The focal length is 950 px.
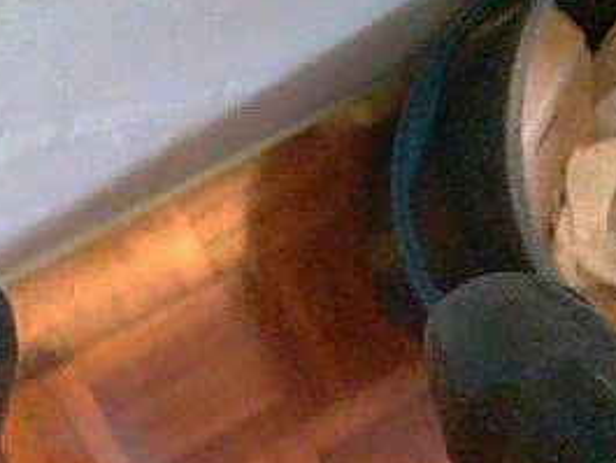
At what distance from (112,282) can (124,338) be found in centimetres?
4.0

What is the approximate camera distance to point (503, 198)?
0.463 meters

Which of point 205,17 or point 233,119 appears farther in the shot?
point 233,119

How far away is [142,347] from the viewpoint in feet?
2.134

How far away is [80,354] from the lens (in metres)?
0.637

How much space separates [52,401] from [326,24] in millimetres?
347

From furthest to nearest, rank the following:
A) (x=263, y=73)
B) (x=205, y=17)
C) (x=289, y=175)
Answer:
(x=289, y=175) > (x=263, y=73) > (x=205, y=17)

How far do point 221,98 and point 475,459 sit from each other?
1.179 feet

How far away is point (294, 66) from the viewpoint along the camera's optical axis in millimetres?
460

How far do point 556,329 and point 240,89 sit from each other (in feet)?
1.172

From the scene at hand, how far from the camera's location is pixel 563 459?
7.7 cm

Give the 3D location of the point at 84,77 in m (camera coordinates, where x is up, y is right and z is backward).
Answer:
(0.048, -0.069, -0.289)

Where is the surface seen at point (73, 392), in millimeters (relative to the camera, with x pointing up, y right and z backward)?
(-110, -160, -630)

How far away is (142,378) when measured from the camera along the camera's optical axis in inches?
25.54

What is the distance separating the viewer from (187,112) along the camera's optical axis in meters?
0.423

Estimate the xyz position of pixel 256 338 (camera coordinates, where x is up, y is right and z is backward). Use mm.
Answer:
(-76, -37, -673)

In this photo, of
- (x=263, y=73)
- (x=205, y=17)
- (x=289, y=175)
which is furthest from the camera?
(x=289, y=175)

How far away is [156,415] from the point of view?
0.649 m

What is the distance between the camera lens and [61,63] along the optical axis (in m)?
0.263

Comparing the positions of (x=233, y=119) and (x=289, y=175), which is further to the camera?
(x=289, y=175)

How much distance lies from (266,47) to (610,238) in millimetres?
265

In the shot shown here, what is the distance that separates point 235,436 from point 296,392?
5.3 cm
